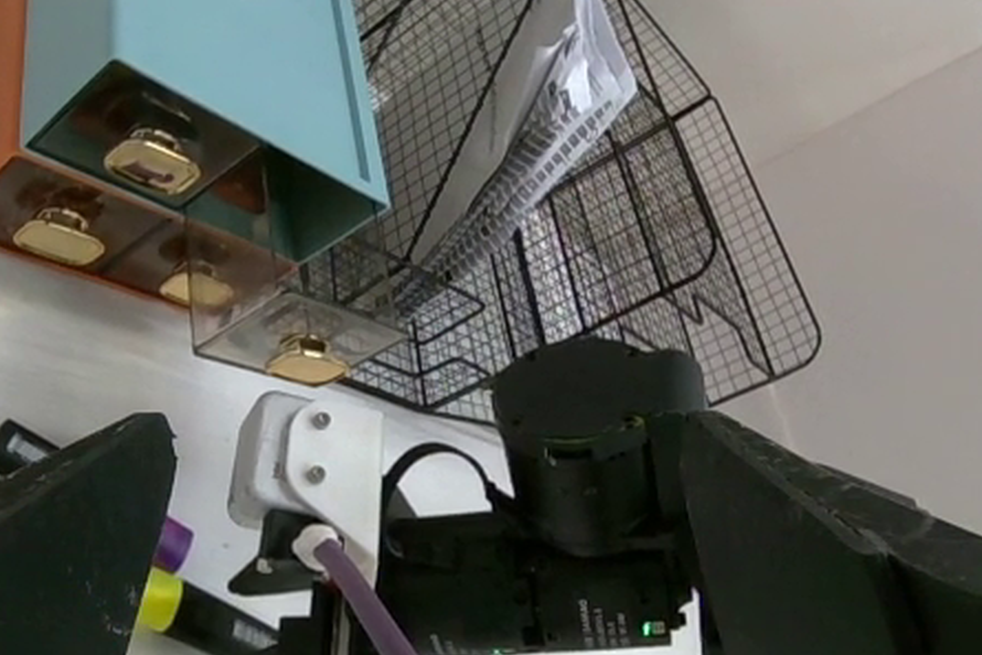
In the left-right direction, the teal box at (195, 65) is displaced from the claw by one hundred four millimetres left.
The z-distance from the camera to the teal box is three hundred sixty-nine millimetres.
